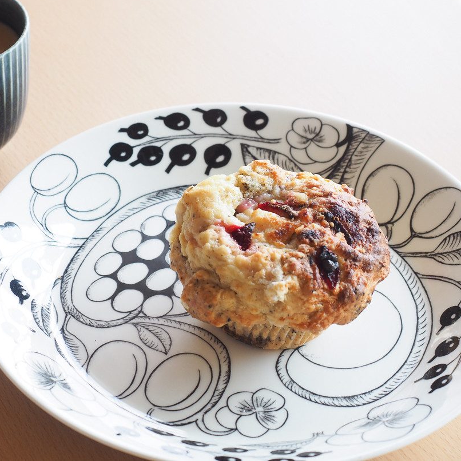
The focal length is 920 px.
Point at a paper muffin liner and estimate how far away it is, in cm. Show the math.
Pixel: (269, 335)
Edge pixels: (222, 328), (317, 337)
Span in pixels = sqrt((317 - 222)^2 + (337 - 328)^2) = 95 px
Actual span ≈ 3.9 cm
Distance = focal length * actual span / span in pixels = 920 * 3.9 / 95 = 37.8 cm
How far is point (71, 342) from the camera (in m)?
0.381
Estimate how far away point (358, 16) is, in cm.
55.6
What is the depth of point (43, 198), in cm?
42.1
